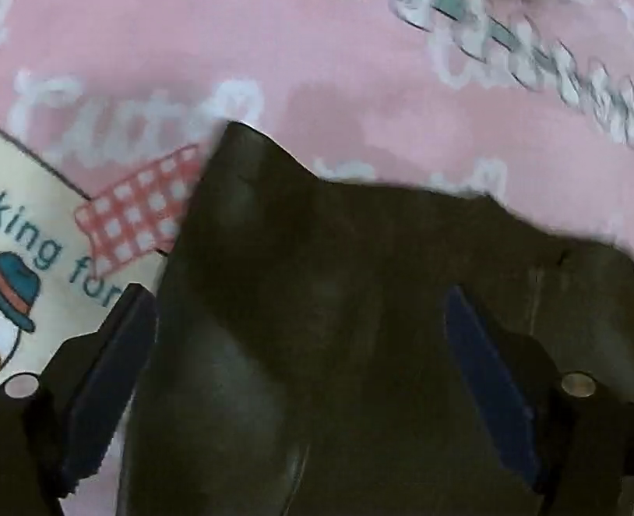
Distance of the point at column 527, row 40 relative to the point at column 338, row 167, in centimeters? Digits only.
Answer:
22.9
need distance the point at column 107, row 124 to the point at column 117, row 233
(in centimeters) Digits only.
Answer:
6.1
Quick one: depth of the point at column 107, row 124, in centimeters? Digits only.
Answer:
23.9
